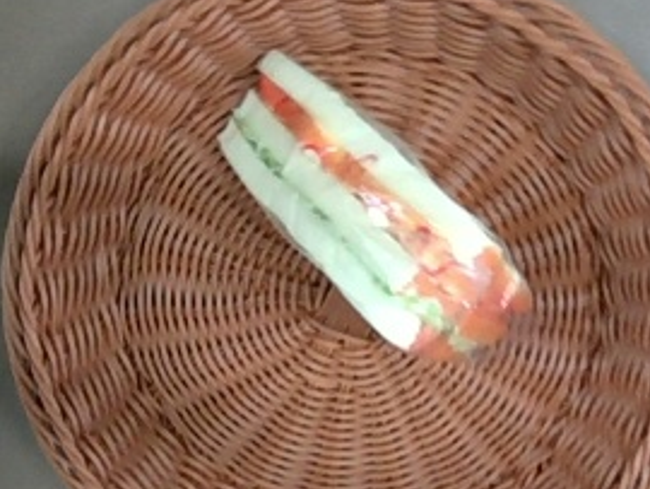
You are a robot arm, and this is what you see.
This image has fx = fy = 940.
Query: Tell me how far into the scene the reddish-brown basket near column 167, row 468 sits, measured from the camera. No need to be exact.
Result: 43 cm
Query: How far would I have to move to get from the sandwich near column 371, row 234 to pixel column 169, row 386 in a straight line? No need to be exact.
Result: 16 cm
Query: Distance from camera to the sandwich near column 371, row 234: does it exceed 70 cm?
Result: No
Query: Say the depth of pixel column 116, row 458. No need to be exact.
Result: 42 cm
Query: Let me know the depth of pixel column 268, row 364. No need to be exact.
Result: 43 cm
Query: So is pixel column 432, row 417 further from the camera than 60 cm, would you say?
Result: No
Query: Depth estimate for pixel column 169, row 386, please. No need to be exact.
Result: 44 cm
